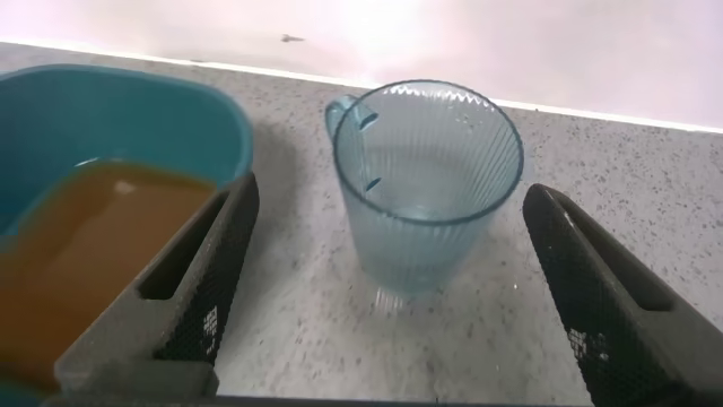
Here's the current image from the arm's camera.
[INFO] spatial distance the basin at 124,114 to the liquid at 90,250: 9.9 cm
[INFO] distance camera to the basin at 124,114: 25.6 cm
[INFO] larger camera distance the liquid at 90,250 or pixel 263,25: Pixel 263,25
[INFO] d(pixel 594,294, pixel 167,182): 28.1 cm
